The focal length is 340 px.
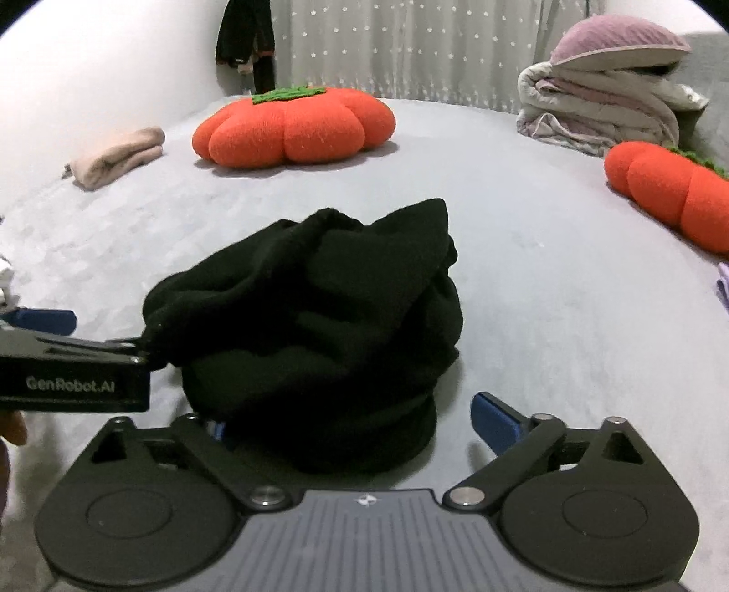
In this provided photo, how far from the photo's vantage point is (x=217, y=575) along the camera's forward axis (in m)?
0.035

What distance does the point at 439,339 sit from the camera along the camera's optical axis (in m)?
0.138

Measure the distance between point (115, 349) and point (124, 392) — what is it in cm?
2.0

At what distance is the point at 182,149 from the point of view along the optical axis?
67.7 centimetres

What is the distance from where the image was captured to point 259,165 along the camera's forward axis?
484mm

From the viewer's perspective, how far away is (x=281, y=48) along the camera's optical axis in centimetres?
196.4

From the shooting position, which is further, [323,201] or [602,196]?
[602,196]

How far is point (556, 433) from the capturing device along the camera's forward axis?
0.076 metres

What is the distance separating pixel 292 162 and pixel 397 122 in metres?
0.445

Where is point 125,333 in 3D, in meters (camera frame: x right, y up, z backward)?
(-0.193, -0.014, -0.223)

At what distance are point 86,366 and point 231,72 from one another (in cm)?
292.0

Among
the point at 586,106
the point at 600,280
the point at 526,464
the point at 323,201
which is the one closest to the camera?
the point at 526,464

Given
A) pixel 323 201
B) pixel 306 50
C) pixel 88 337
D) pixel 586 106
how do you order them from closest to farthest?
1. pixel 88 337
2. pixel 323 201
3. pixel 586 106
4. pixel 306 50

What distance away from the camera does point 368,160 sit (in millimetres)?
520

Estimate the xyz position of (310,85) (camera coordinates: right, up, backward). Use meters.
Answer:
(-0.422, 1.769, -2.143)

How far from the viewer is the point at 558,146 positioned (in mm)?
741

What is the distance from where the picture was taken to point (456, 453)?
16.1 centimetres

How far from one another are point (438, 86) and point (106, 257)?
2368mm

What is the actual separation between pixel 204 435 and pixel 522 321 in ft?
0.745

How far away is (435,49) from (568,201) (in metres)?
2.112

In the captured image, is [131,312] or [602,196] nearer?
[131,312]

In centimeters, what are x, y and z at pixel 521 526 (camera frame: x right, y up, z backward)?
(2.7, -3.6, -4.6)
